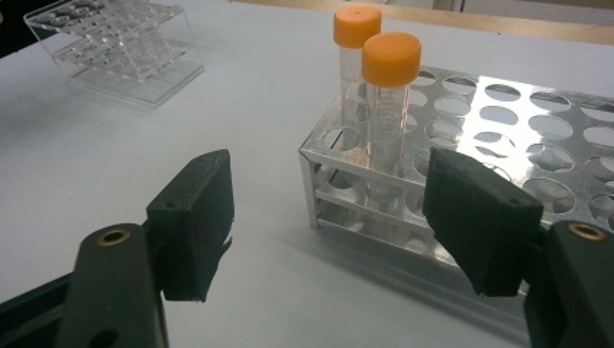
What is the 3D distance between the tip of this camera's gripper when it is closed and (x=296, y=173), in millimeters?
139

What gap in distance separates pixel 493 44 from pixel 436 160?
34.6cm

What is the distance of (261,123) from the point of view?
295mm

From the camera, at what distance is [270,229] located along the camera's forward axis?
217 millimetres

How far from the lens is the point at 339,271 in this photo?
0.193 metres

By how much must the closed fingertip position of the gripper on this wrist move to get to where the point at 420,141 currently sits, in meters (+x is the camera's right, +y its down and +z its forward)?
(0.048, -0.023, 0.045)

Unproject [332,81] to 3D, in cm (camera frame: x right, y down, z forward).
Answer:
(2.7, -9.7, 33.2)

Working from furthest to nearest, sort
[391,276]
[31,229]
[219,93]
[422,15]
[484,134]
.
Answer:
[422,15] → [219,93] → [31,229] → [391,276] → [484,134]

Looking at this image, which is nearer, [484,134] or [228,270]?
[484,134]

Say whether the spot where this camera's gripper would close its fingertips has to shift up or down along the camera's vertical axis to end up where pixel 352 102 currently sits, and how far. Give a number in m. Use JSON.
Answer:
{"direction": "up", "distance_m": 0.044}

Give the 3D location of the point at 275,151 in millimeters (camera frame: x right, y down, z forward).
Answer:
(-26, -19, 269)

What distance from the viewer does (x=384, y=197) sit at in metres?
0.167

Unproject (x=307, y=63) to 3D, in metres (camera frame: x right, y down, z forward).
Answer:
(0.001, -0.127, 0.362)

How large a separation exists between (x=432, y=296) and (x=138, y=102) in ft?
1.090

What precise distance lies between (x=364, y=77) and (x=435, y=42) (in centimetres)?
30.7

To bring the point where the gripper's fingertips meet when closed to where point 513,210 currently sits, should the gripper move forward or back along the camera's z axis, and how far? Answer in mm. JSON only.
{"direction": "back", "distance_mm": 44}

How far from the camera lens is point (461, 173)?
0.084 meters

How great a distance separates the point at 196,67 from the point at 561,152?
355mm

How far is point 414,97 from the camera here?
7.39 inches

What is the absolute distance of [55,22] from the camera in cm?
32.5

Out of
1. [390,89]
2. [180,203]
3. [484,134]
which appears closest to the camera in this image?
[180,203]

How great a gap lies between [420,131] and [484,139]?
30 millimetres

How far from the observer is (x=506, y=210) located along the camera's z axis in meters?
0.069

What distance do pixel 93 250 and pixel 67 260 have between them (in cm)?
19.5

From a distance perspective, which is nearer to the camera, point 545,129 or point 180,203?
point 180,203

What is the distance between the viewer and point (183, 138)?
290 mm

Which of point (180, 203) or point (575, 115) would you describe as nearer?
point (180, 203)
